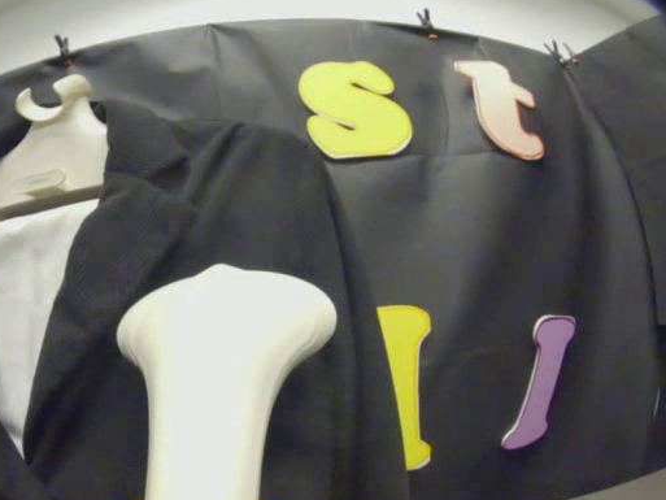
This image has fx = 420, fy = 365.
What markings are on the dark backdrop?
Colourful cut-out letter shapes
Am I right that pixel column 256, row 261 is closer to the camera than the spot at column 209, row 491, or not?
No
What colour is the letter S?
The letter S is yellow.
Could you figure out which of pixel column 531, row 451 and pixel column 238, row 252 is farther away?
Pixel column 531, row 451
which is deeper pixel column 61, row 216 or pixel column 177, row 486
Pixel column 61, row 216
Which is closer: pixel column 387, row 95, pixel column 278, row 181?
Pixel column 278, row 181
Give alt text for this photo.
A dark jacket hangs over a white garment in front of a black sheet with cut-out letters, with a smooth white object in the foreground.
